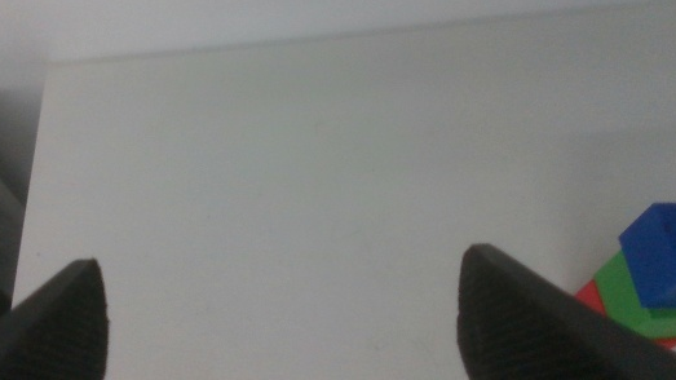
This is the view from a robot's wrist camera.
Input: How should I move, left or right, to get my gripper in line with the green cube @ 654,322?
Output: right
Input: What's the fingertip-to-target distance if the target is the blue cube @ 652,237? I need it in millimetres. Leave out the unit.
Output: 350
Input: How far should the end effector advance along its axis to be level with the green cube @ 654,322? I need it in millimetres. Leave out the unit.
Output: 215
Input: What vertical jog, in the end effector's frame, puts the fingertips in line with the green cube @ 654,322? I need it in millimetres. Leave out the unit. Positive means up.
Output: -170
